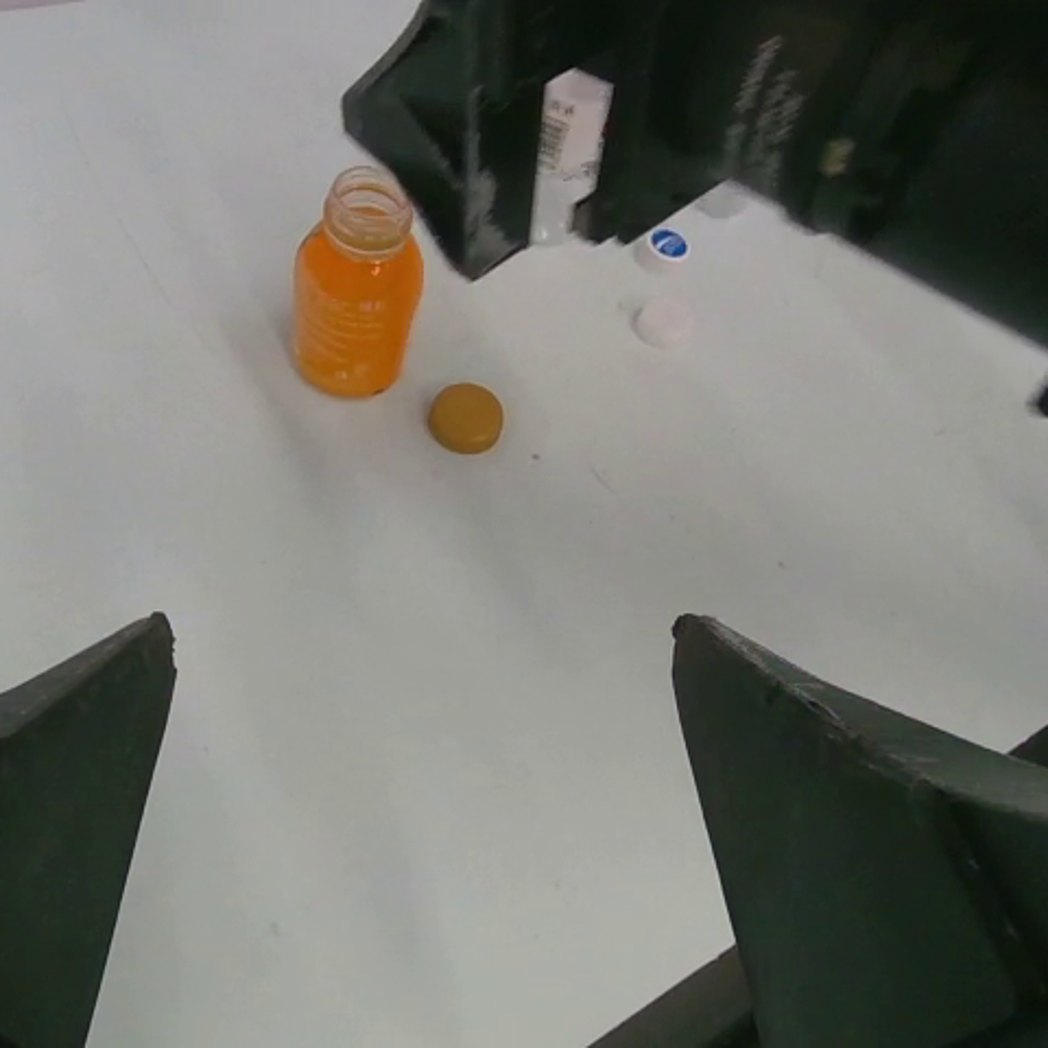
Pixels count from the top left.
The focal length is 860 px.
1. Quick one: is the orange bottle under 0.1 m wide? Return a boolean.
True
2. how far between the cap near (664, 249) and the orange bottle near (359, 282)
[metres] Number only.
0.245
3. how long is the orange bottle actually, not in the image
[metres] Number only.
0.116
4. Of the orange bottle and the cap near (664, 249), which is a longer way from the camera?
cap
